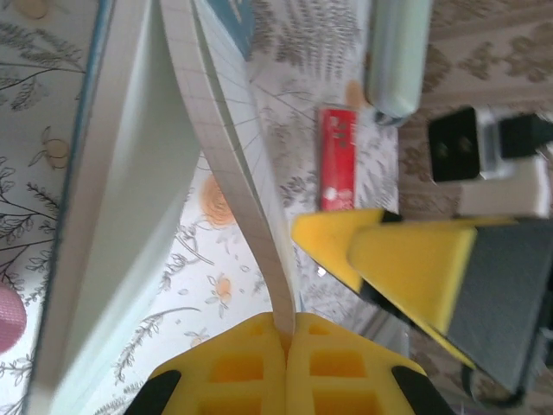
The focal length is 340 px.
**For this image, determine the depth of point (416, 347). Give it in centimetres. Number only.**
65.3

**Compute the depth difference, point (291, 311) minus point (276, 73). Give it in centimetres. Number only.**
-19.3

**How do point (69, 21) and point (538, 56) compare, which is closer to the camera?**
point (69, 21)

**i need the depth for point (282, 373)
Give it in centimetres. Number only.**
6.3

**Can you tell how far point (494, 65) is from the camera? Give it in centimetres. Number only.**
44.7

